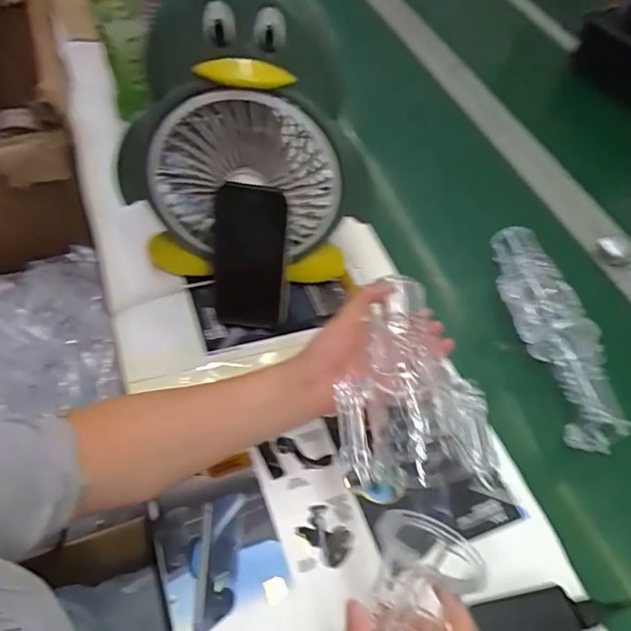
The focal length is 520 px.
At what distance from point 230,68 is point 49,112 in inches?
16.33

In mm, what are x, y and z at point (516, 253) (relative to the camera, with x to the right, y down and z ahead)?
(258, -77, 660)

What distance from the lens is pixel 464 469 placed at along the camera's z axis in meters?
0.391

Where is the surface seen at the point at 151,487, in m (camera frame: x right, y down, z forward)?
(-0.139, 0.147, 0.434)

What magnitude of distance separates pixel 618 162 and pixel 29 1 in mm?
1356

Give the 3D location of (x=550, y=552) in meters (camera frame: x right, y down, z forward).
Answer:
(0.214, 0.215, 0.437)

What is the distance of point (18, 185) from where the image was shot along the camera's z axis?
2.466 feet

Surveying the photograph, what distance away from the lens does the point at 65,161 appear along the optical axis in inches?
30.91

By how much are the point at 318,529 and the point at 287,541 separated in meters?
0.029

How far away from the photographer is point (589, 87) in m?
1.221

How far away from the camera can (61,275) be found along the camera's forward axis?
29.37 inches

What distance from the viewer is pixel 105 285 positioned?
2.087ft

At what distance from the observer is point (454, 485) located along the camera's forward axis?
0.466 metres

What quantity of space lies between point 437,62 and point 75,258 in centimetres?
97.3

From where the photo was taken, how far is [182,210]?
0.580 metres

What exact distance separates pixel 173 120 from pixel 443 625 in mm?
464

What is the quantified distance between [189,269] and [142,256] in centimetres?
5.7

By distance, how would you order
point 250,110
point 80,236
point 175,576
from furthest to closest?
point 80,236, point 250,110, point 175,576

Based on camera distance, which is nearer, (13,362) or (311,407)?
(311,407)

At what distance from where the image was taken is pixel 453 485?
0.466m

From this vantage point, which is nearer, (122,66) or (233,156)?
(233,156)

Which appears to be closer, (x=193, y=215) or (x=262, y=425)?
(x=262, y=425)

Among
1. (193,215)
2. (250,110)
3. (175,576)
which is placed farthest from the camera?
(193,215)
